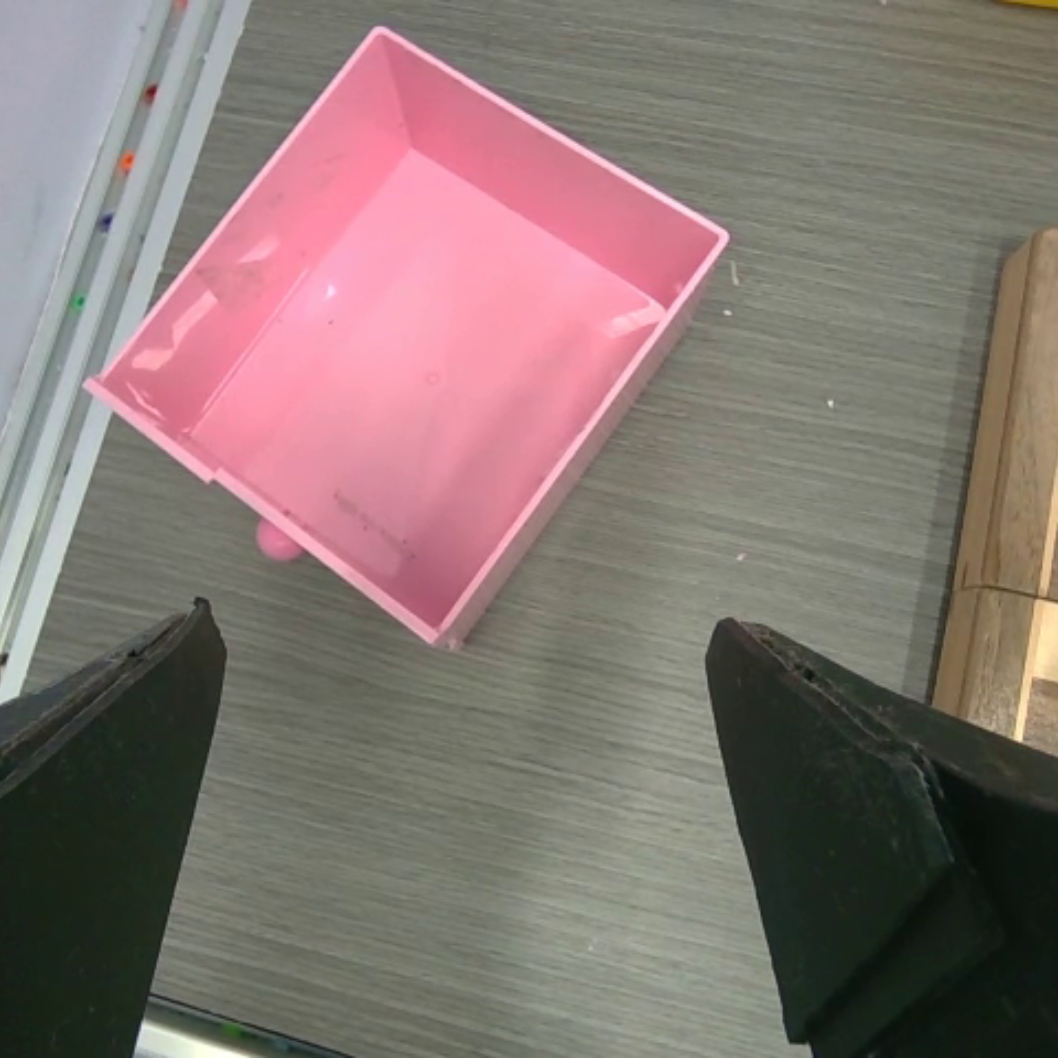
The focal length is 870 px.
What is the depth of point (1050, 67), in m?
0.362
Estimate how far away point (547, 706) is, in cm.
33.3
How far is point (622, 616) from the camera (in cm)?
33.6
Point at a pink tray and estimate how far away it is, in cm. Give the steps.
Pixel: (422, 320)
Endpoints: (258, 535), (550, 129)
Size in pixels = sqrt((550 - 258)^2 + (535 - 129)^2) = 500 px
Real size ≈ 18.8 cm
Distance from the camera = focal length * real size / size in pixels = 870 * 18.8 / 500 = 32.7 cm
